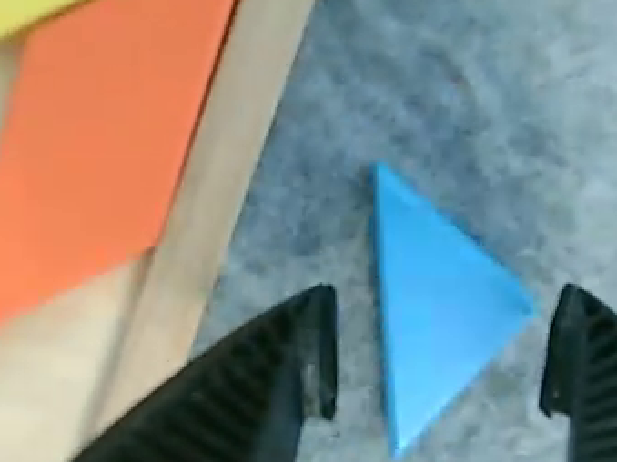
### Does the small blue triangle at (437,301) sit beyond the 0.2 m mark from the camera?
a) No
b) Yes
a

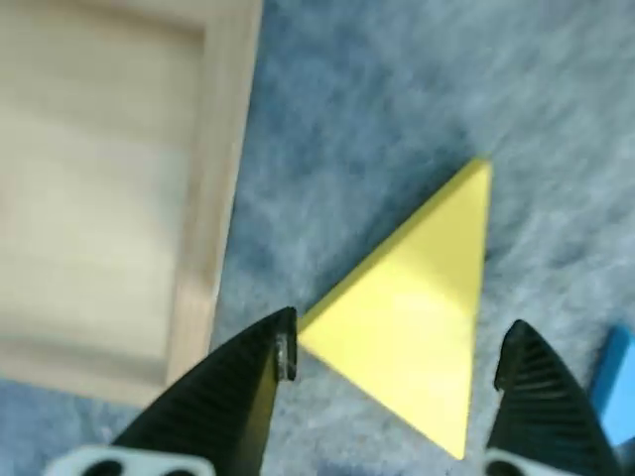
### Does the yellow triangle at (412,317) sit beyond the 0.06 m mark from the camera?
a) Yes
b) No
a

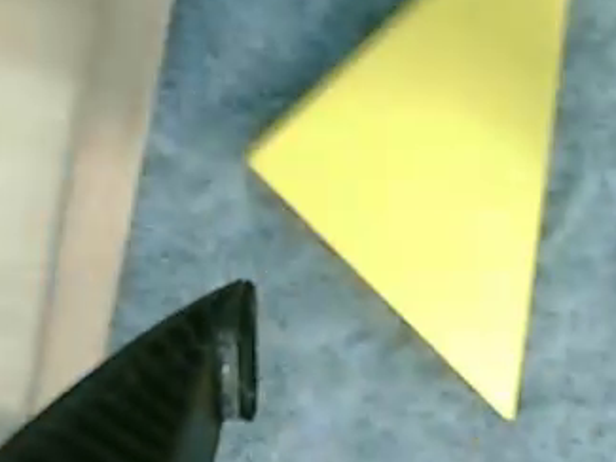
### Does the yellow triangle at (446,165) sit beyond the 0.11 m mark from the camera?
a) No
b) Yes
b

